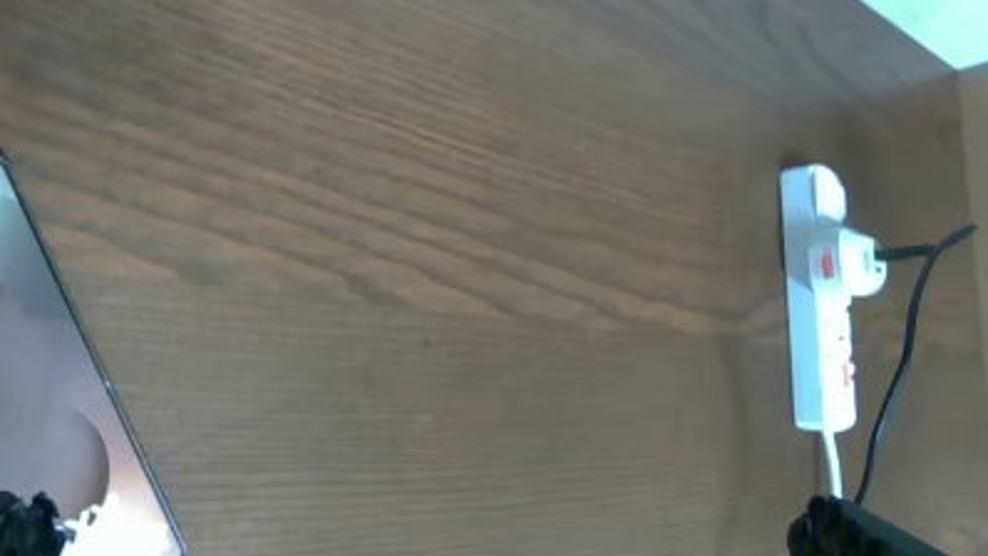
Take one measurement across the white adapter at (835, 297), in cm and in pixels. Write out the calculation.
Physical size ≈ 20.3 cm
Opposite edges: (828, 169), (844, 429)
Apparent size = √((844 - 828)² + (429 - 169)²) = 260 px
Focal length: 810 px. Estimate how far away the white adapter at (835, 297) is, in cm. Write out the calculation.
Depth = focal length × physical size / apparent size = 810 × 20.3 / 260 = 63.2 cm
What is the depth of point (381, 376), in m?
0.380
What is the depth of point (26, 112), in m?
0.294
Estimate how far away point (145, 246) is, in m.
0.316
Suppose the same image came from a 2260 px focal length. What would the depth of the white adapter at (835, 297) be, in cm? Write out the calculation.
Depth = focal length × physical size / apparent size = 2260 × 20.3 / 260 = 176.5 cm
